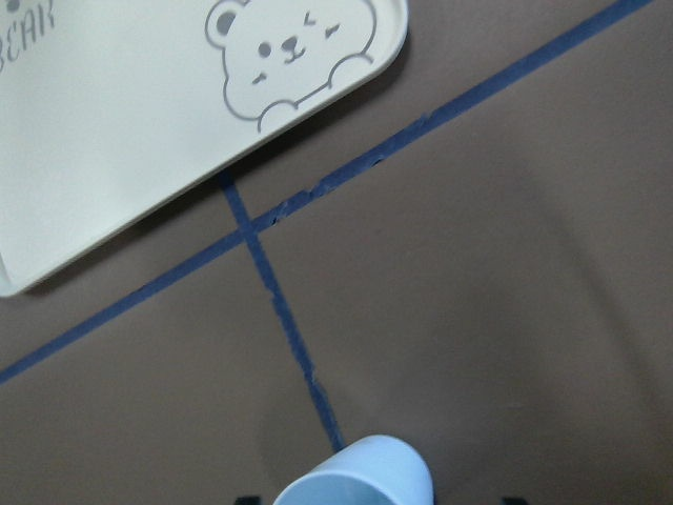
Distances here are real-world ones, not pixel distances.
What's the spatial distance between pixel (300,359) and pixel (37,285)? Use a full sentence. The distance separating pixel (300,359) and pixel (37,285) is roughly 0.229 m.
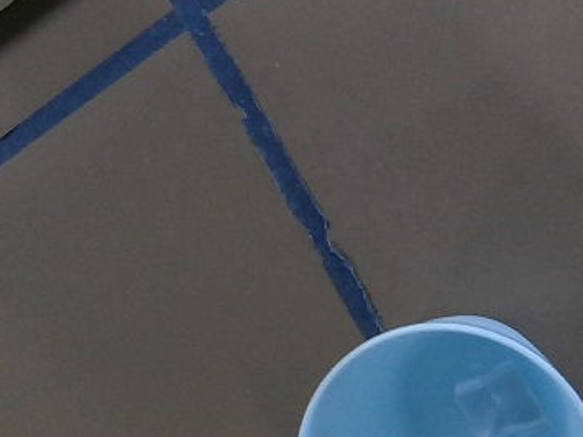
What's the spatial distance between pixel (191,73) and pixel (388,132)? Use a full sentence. The distance separating pixel (191,73) and pixel (388,132) is roughly 0.081 m.
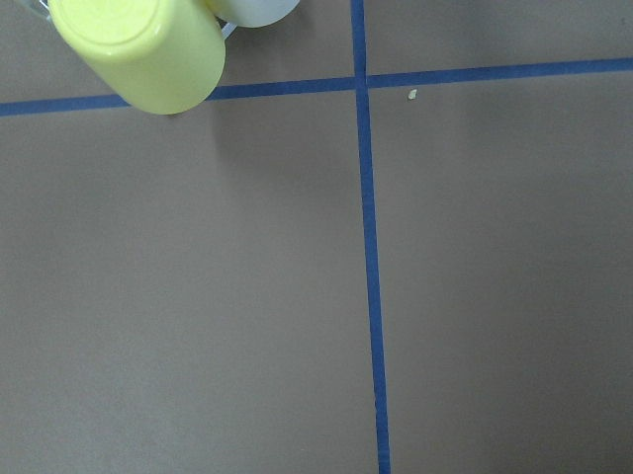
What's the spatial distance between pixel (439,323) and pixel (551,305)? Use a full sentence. The distance separating pixel (439,323) and pixel (551,305) is roughly 0.091 m.
